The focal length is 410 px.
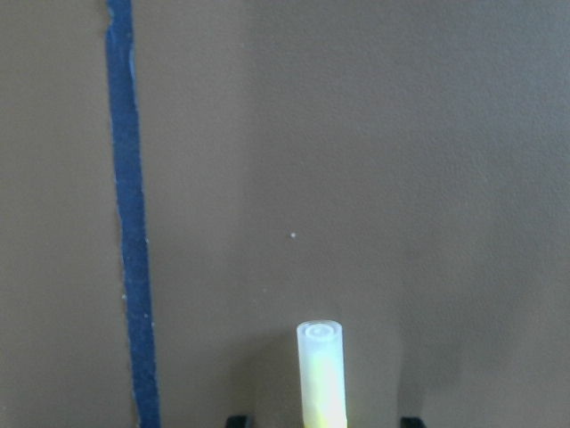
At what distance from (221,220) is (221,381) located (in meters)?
0.062

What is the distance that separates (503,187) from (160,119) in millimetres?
120

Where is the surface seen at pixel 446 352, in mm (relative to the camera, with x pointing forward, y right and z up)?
(150, 58, -51)

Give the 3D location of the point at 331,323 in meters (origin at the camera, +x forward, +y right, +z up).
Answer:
(0.150, 0.017, -0.040)

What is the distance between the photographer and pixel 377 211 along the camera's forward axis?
5.64 inches

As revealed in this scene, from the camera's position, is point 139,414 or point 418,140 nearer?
point 418,140

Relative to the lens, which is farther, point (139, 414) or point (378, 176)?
point (139, 414)

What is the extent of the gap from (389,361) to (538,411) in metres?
0.058

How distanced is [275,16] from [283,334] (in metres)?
0.111

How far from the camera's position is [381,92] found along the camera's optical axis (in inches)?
5.39

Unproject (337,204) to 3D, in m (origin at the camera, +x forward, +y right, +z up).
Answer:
(0.144, 0.018, 0.003)

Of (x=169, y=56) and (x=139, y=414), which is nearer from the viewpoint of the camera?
(x=169, y=56)

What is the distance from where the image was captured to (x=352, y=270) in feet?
0.483

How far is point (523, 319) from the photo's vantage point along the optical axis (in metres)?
0.146

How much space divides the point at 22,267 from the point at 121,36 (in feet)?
0.304

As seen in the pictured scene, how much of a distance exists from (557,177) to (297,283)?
0.095 metres

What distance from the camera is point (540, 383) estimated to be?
150 mm

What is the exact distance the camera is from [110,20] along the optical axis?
13.8cm

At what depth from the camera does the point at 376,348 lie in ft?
0.496

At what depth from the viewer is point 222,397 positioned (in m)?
0.158

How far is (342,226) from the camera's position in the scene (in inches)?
5.70
